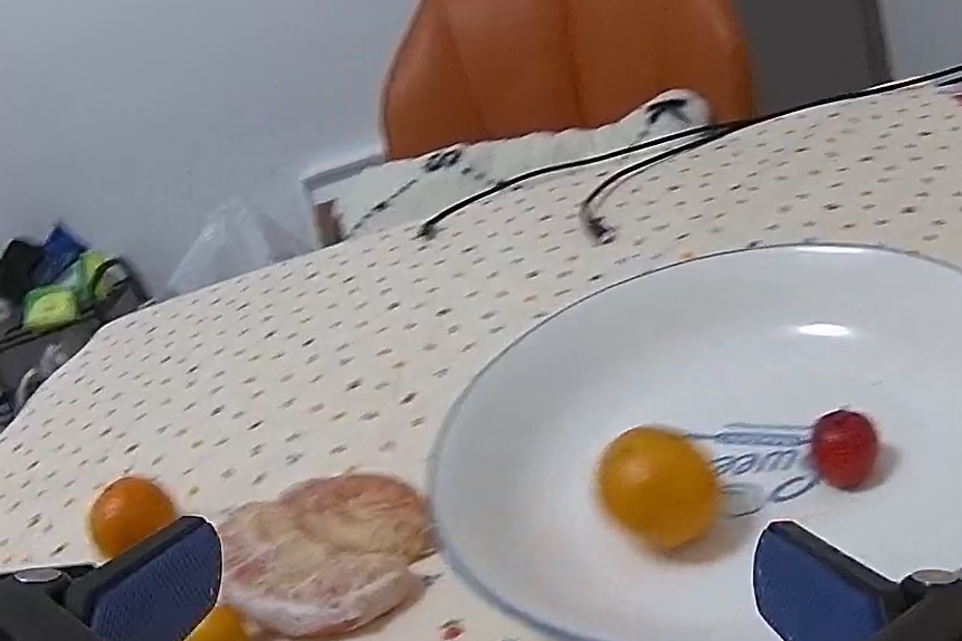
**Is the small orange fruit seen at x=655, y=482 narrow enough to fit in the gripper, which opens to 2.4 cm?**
Nope.

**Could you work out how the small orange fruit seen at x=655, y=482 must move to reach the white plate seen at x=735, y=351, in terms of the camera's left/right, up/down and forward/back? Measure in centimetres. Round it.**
Right 5 cm, then up 4 cm, then forward 8 cm.

